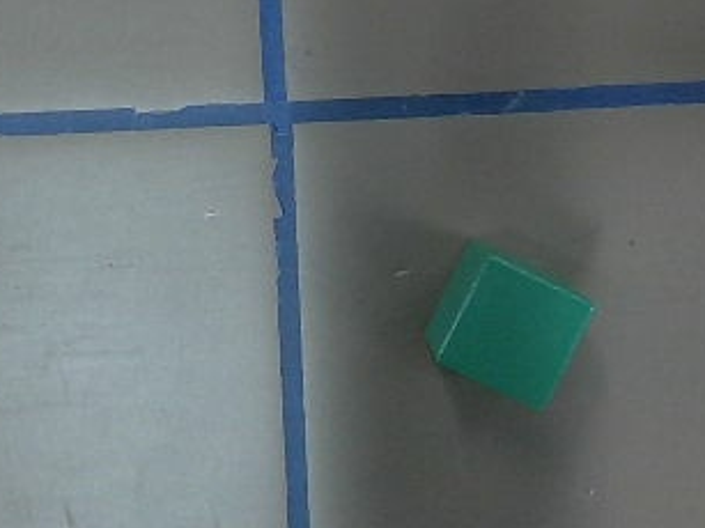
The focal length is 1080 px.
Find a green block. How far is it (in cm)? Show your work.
Position in the image: (508, 329)
Edges: (443, 294), (570, 358)
Span in pixels = √((570 − 443)² + (358 − 294)²) = 142 px
Real span ≈ 6.0 cm
Distance from the camera = focal length × real span ÷ span in pixels = 1080 × 6.0 ÷ 142 = 45.6 cm
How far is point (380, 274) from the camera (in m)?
0.489
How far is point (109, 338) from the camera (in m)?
0.496
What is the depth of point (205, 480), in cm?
50.7
